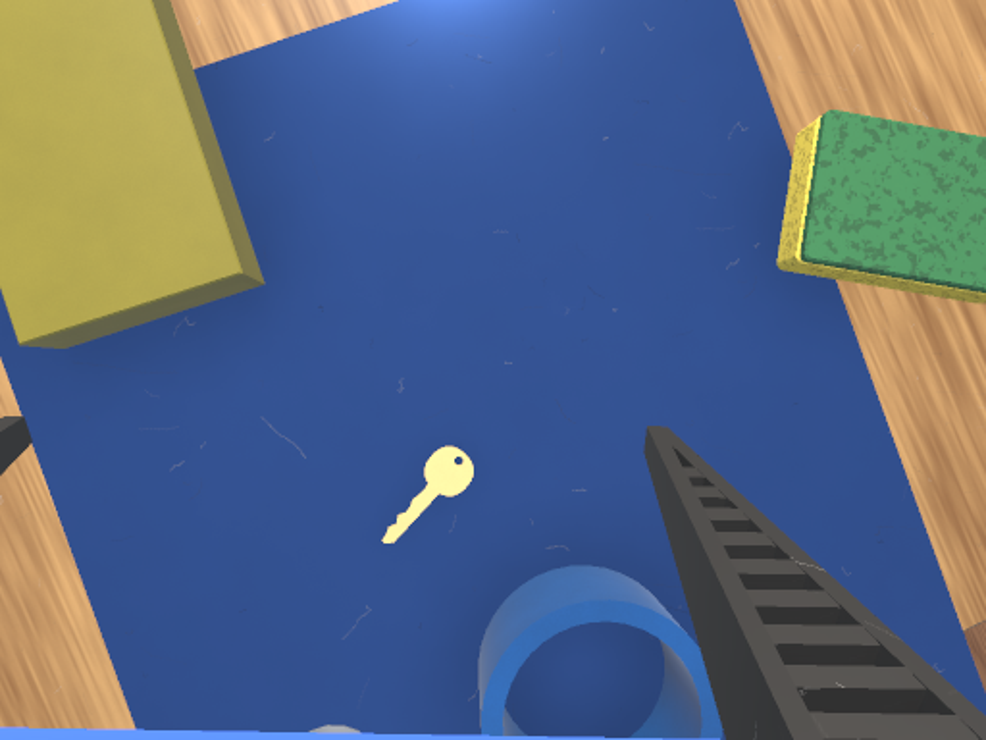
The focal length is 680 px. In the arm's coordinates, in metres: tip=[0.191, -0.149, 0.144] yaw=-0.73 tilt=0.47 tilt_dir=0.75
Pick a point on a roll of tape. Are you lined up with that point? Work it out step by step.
Roll of tape: at (582, 604)
Where the gripper would land: (415, 400)
Gap right in the picture ≈ 0.067 m
Gap up in the picture ≈ -0.075 m
Picture right, in the arm's axes = (cos(yaw), sin(yaw)) = (cos(-0.73), sin(-0.73)) = (0.745, -0.667)
Picture up, in the arm's axes = (-sin(yaw), cos(yaw)) = (0.667, 0.745)
Move = gap right × picture right + gap up × picture up = 0.067 × (0.745, -0.667) + (-0.075) × (0.667, 0.745) = (0.000, -0.101) m
Goal = tip + move = (0.191, -0.149) + (0.000, -0.101) = (0.191, -0.250) m
Length of the move = √(0.000² + (-0.101)²) = 0.101 m
Lined up (within 0.02 m)? 0.101 ≥ 0.02, so no
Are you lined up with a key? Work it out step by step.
Key: at (438, 482)
Where the gripper would land: (415, 400)
Gap right in the picture ≈ 0.011 m
Gap up in the picture ≈ -0.036 m
Picture right, in the arm's axes = (cos(yaw), sin(yaw)) = (cos(-0.73), sin(-0.73)) = (0.745, -0.667)
Picture up, in the arm's axes = (-sin(yaw), cos(yaw)) = (0.667, 0.745)
Move = gap right × picture right + gap up × picture up = 0.011 × (0.745, -0.667) + (-0.036) × (0.667, 0.745) = (-0.016, -0.034) m
Goal = tip + move = (0.191, -0.149) + (-0.016, -0.034) = (0.175, -0.183) m
Length of the move = √((-0.016)² + (-0.034)²) = 0.038 m
Lined up (within 0.02 m)? 0.038 ≥ 0.02, so no
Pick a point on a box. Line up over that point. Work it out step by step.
Box: at (108, 174)
Where the gripper would land: (415, 400)
Gap right in the picture ≈ -0.119 m
Gap up in the picture ≈ 0.088 m
Picture right, in the arm's axes = (cos(yaw), sin(yaw)) = (cos(-0.73), sin(-0.73)) = (0.745, -0.667)
Picture up, in the arm's axes = (-sin(yaw), cos(yaw)) = (0.667, 0.745)
Move = gap right × picture right + gap up × picture up = -0.119 × (0.745, -0.667) + 0.088 × (0.667, 0.745) = (-0.030, 0.145) m
Goal = tip + move = (0.191, -0.149) + (-0.030, 0.145) = (0.161, -0.004) m
Length of the move = √((-0.030)² + 0.145²) = 0.148 m
Lined up already (within 0.02 m)? 0.148 ≥ 0.02, so no
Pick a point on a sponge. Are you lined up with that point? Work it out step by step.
Sponge: at (888, 207)
Where the gripper would land: (415, 400)
Gap right in the picture ≈ 0.199 m
Gap up in the picture ≈ 0.084 m
Picture right, in the arm's axes = (cos(yaw), sin(yaw)) = (cos(-0.73), sin(-0.73)) = (0.745, -0.667)
Picture up, in the arm's axes = (-sin(yaw), cos(yaw)) = (0.667, 0.745)
Move = gap right × picture right + gap up × picture up = 0.199 × (0.745, -0.667) + 0.084 × (0.667, 0.745) = (0.204, -0.070) m
Goal = tip + move = (0.191, -0.149) + (0.204, -0.070) = (0.395, -0.219) m
Length of the move = √(0.204² + (-0.070)²) = 0.216 m
Lined up (within 0.02 m)? 0.216 ≥ 0.02, so no
